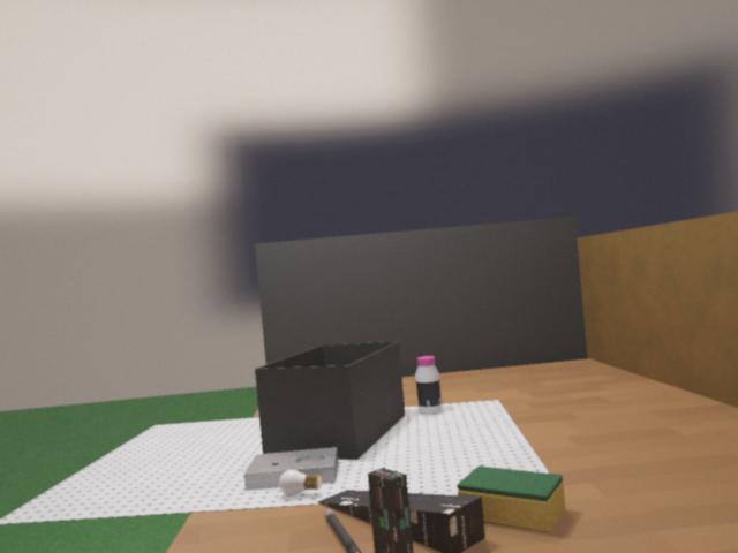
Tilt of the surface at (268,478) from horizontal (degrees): 90
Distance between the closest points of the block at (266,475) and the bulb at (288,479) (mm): 15
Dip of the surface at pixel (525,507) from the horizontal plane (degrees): 89
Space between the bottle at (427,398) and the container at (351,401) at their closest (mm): 24
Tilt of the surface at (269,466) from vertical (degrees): 89
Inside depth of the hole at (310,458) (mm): 6
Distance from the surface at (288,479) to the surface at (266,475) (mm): 54
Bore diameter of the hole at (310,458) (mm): 39
